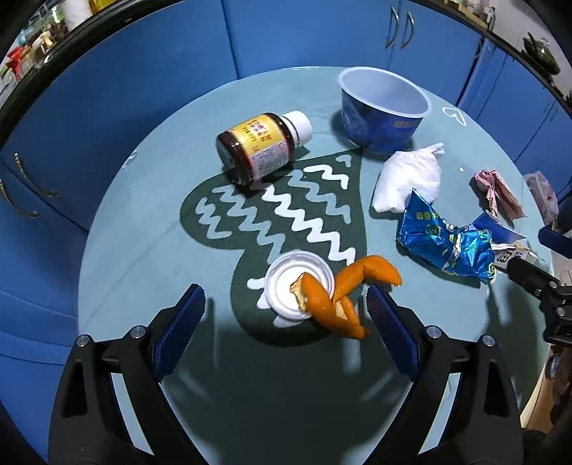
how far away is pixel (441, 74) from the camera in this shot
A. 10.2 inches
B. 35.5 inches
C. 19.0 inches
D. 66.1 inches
C
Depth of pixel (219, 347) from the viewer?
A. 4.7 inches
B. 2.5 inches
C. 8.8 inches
A
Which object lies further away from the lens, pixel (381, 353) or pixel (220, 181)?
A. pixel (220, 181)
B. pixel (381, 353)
A
